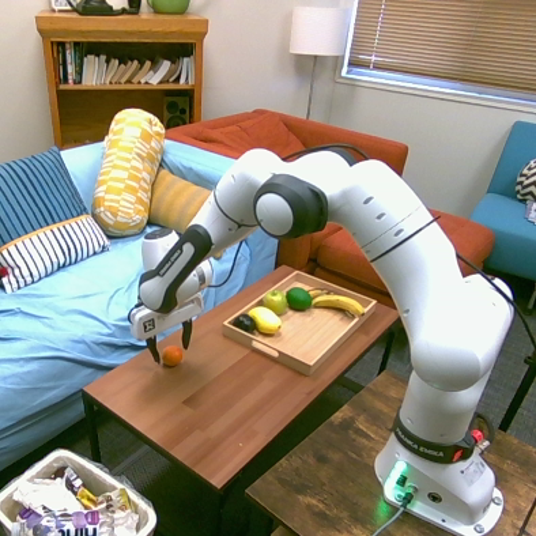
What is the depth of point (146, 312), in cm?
128.0
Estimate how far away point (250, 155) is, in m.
0.926
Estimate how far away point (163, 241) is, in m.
1.191
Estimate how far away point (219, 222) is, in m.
0.994
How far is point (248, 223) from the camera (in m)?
0.987
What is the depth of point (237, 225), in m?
0.989
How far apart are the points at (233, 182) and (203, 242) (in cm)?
12.2
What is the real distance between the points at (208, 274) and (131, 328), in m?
0.248
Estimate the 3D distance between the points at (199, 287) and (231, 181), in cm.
28.6
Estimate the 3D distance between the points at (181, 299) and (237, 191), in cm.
28.4
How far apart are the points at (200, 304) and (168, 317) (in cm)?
9.6
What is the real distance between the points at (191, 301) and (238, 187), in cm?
45.0
